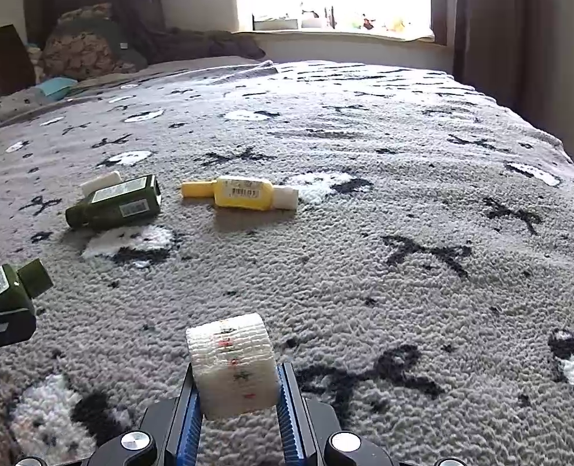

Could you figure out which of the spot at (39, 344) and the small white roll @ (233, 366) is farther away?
spot at (39, 344)
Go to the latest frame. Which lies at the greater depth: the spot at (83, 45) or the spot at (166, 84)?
spot at (83, 45)
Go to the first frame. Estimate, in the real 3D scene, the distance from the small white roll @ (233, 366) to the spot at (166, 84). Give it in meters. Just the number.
1.128
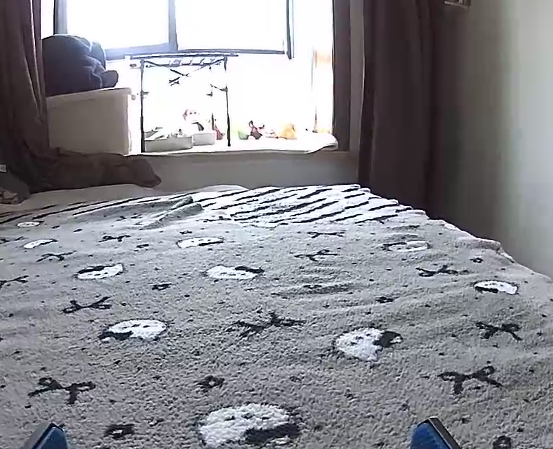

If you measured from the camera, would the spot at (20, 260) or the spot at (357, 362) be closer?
spot at (357, 362)
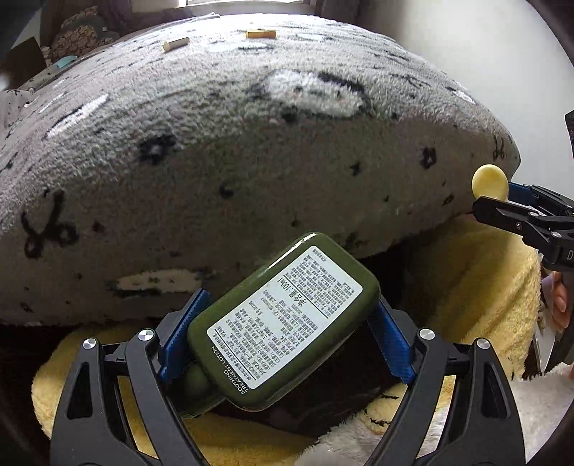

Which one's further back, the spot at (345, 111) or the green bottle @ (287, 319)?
spot at (345, 111)
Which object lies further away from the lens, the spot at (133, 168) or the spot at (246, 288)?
spot at (133, 168)
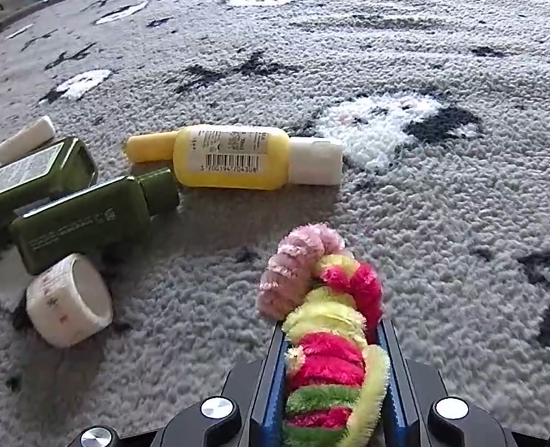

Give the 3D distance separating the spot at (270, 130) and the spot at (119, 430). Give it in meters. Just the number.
0.146
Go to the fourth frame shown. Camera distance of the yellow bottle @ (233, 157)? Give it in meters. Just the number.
0.186
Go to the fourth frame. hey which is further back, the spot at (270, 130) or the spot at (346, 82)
spot at (346, 82)
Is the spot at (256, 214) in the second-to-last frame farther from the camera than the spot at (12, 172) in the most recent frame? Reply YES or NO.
NO
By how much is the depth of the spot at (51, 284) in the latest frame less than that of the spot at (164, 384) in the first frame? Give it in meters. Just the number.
0.044
